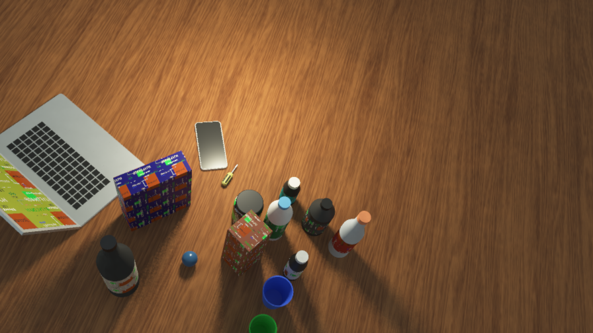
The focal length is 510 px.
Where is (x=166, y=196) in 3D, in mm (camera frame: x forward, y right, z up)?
(1237, -318, -74)

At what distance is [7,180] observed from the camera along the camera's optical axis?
1218 mm

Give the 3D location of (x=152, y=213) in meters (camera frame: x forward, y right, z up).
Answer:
(1.277, -0.363, -0.118)

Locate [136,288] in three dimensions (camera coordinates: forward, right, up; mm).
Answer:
(1233, -391, -298)

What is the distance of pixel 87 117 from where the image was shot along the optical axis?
55.83 inches

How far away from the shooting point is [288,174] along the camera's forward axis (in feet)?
4.846

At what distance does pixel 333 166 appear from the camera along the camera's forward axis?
152.0 cm

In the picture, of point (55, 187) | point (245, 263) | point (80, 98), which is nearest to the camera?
point (245, 263)

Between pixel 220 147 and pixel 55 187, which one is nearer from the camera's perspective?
pixel 55 187

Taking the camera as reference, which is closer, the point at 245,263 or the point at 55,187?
the point at 245,263

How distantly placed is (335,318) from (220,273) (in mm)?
320

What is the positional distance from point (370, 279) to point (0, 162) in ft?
3.294

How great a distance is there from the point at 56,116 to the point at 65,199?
257mm

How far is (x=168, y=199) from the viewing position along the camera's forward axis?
4.136 feet

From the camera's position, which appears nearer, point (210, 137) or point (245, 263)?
point (245, 263)

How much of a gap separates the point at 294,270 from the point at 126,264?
1.317 feet

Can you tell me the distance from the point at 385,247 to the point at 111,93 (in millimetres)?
911

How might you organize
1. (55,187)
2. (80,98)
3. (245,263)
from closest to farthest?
(245,263)
(55,187)
(80,98)

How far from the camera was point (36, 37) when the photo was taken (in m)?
1.517

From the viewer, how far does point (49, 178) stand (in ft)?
4.319

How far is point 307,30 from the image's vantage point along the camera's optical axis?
175.0 centimetres

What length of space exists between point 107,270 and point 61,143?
0.482 meters

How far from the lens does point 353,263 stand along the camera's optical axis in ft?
4.560
